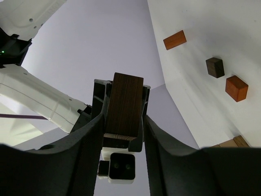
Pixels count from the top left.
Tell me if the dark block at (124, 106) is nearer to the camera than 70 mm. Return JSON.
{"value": false}
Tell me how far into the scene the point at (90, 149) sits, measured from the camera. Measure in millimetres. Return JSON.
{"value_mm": 96}
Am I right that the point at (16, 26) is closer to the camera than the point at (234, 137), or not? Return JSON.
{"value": true}
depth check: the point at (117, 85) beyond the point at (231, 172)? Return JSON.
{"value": true}
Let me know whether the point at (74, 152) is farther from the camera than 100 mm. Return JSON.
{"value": false}
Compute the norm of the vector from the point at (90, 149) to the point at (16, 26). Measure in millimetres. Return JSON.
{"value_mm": 293}
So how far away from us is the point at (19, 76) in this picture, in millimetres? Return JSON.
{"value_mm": 305}
